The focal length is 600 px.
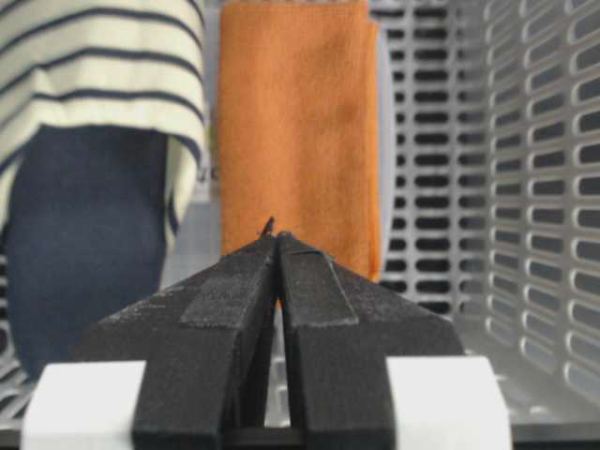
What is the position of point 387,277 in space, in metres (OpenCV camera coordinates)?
(0.064, 0.037, 0.391)

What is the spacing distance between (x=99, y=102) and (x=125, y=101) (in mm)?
10

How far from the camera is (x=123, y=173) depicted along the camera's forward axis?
298 mm

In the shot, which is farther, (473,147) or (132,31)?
(473,147)

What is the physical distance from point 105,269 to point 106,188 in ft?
0.13

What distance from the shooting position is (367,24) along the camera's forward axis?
29.1 cm

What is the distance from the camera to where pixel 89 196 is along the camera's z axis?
296 mm

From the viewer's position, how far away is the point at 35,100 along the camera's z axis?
253mm

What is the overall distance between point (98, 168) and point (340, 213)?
0.12 m

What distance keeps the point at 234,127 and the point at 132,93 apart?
60 mm

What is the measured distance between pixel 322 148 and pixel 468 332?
0.18 m

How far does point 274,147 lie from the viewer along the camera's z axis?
0.30 m

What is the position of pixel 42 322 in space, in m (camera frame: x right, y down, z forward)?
(-0.124, 0.051, 0.298)

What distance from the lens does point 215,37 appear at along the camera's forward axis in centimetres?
31.4

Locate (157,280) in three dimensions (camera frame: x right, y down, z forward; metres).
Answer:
(-0.067, 0.030, 0.305)

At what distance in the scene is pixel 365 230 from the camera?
0.934ft

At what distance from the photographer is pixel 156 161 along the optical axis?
29.9cm

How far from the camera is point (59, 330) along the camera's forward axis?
30.0 centimetres
